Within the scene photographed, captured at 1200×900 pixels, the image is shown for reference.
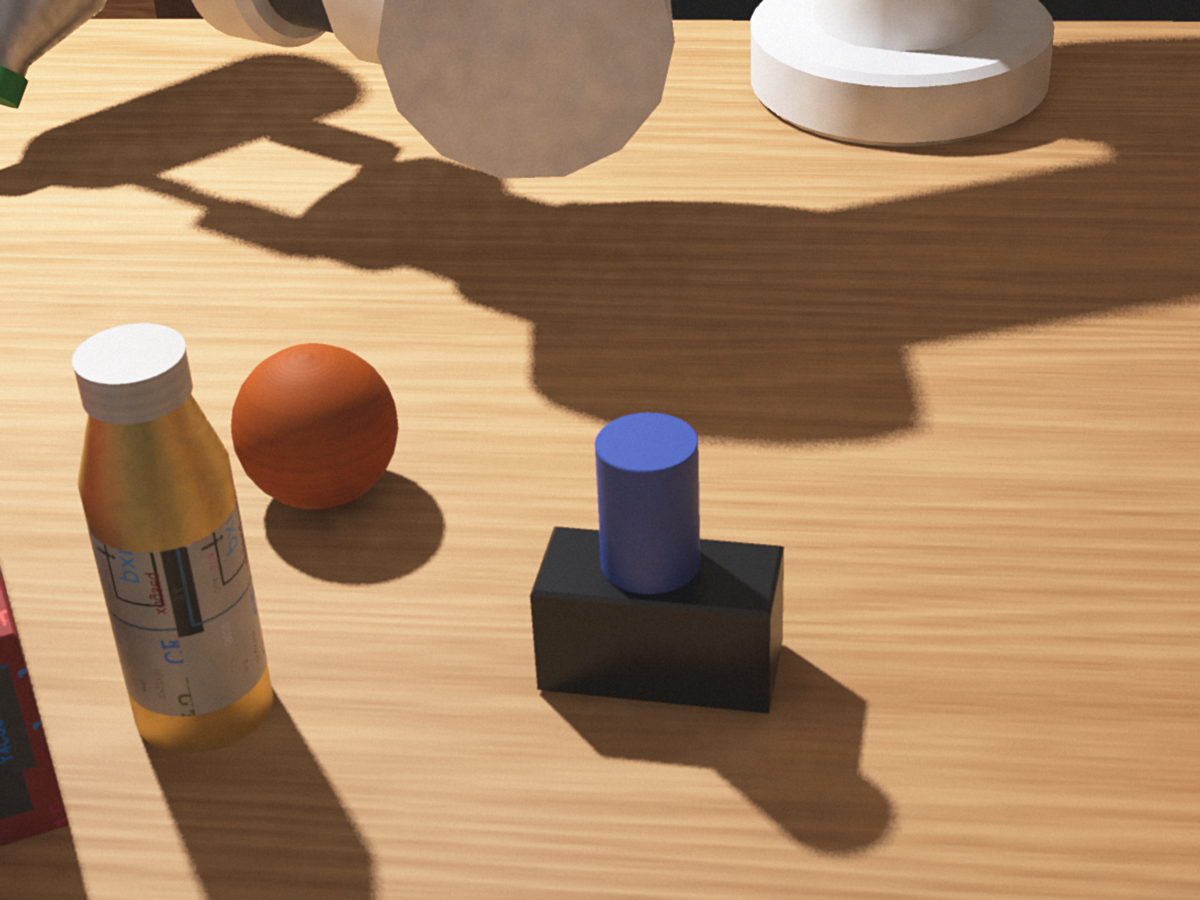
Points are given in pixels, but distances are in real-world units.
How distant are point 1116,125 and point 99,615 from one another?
0.516 m

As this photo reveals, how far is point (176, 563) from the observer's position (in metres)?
0.542

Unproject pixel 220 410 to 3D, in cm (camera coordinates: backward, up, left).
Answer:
(-73.3, 1.5, 14.2)

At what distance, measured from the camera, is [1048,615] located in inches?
24.31

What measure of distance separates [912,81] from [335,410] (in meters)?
0.349

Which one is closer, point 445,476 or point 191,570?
point 191,570

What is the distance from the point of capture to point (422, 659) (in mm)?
613

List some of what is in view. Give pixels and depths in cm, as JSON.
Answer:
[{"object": "cylinder", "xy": [648, 502], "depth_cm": 55.2}, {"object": "ball", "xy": [314, 426], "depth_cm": 64.3}]

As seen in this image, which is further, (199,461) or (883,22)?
(883,22)

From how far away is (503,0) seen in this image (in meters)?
0.700

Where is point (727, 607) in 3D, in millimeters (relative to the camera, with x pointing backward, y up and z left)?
(-566, -45, -37)

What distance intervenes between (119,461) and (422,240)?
12.77 inches

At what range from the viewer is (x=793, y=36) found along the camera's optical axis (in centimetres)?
90.6

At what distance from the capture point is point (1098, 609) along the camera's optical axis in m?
0.619

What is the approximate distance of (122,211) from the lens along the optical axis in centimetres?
86.7

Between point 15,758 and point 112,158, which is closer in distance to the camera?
point 15,758

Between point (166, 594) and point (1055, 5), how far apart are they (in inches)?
90.26

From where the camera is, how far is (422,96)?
72.1cm
